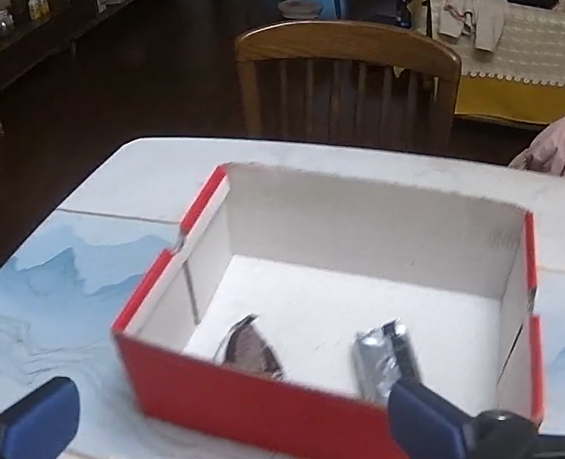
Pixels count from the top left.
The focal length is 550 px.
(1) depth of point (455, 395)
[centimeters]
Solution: 43.3
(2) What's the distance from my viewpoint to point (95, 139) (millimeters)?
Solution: 2346
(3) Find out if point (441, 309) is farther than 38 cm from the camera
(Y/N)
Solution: Y.
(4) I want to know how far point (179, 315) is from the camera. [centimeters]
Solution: 46.4
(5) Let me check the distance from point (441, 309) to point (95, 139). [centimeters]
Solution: 213.5
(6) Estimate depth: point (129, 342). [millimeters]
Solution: 352
